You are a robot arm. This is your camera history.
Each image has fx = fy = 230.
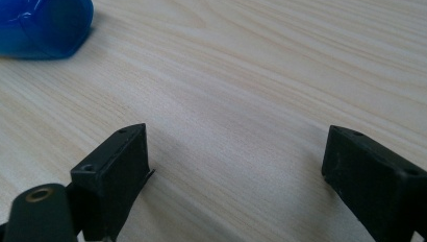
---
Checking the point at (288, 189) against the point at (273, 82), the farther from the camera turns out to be the point at (273, 82).
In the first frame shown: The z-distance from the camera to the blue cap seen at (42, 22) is 112 millimeters.
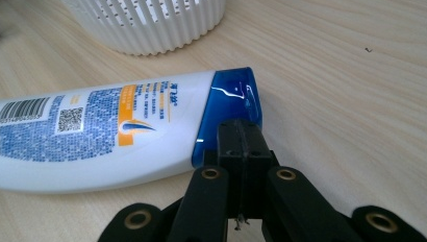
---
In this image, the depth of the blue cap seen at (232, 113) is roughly 96 millimeters.
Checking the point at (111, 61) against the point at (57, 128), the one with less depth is the point at (57, 128).
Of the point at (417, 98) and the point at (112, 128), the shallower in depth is the point at (112, 128).
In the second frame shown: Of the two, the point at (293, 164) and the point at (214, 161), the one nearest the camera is the point at (214, 161).
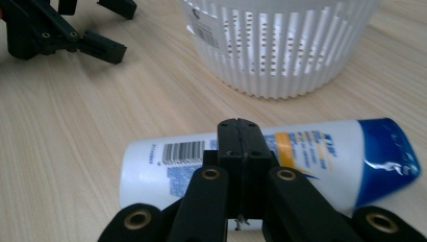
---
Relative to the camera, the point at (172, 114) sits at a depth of 201 millimeters.
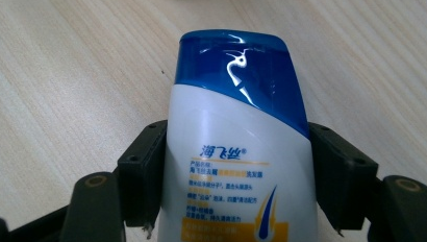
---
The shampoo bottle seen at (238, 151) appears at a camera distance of 66 millimeters.
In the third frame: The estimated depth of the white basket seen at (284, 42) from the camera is 138 millimeters.
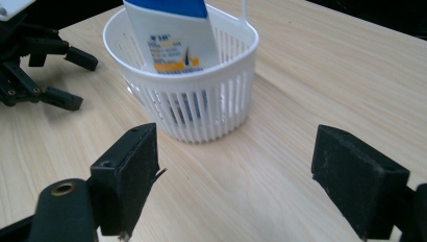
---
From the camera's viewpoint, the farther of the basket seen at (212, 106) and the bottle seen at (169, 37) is the basket.
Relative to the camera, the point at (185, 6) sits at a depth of 148 millimeters.
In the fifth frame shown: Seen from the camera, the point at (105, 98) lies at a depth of 310 millimeters.
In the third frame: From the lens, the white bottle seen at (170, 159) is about 135 millimeters away.
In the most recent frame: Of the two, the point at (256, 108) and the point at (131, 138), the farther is the point at (256, 108).
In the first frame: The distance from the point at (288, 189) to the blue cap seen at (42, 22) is 143 millimeters.
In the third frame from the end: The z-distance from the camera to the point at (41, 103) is 234 millimeters.
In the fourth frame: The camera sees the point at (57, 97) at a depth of 112 millimeters.
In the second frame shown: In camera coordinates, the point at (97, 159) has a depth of 110 millimeters.
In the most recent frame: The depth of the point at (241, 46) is 236 millimeters.
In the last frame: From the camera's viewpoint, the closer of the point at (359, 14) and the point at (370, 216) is the point at (370, 216).
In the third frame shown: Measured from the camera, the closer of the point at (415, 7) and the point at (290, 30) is the point at (290, 30).
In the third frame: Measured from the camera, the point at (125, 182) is 138 millimeters away.
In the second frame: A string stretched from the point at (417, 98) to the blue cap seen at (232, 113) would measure 127 millimeters.
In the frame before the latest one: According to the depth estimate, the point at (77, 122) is 111 millimeters from the camera.
